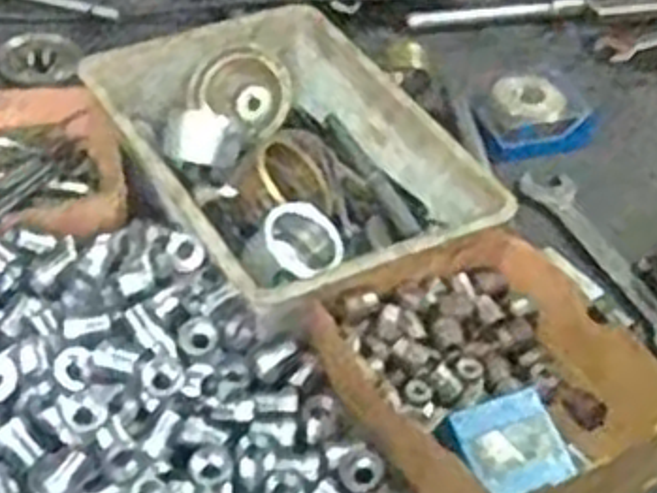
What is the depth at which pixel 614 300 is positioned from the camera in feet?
2.31

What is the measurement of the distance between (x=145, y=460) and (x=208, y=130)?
8.60 inches

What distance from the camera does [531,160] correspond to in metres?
0.81

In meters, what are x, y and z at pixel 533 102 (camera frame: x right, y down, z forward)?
(0.144, -0.101, 0.821)

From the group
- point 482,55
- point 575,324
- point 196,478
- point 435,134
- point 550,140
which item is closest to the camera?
point 196,478

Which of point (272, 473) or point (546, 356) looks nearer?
point (272, 473)

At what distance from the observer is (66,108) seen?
2.451ft

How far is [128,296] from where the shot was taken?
629 mm

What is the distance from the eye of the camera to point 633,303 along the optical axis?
712 mm

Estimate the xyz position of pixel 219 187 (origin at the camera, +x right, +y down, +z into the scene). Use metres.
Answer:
(-0.069, -0.037, 0.732)

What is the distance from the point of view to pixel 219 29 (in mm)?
775

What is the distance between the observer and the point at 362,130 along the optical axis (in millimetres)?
761

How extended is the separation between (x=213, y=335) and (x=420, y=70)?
0.31 m

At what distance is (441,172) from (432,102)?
157mm

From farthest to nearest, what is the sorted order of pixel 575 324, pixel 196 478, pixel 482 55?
1. pixel 482 55
2. pixel 575 324
3. pixel 196 478

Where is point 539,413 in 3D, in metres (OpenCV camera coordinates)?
(0.104, 0.082, 0.591)

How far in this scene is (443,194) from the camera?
0.70 m

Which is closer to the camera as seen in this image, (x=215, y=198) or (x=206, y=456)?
(x=206, y=456)

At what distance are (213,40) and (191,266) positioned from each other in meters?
0.19

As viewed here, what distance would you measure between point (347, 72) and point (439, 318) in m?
0.21

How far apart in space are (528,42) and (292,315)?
41.5cm

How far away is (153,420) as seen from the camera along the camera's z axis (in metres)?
0.59

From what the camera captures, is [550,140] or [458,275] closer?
[458,275]
